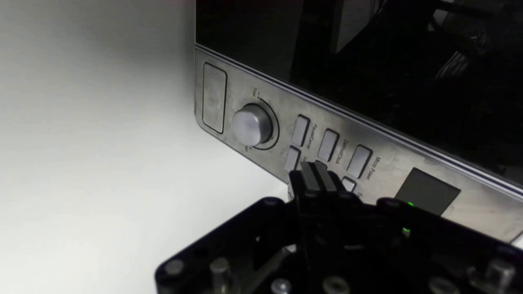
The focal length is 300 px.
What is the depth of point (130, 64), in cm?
22.3
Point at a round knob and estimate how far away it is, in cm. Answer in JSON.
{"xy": [252, 125], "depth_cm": 22.1}
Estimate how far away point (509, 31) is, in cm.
12.1
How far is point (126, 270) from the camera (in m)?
0.34
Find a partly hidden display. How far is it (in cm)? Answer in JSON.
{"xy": [427, 189], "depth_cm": 16.4}
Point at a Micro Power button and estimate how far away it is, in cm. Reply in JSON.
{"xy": [359, 161], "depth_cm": 18.4}
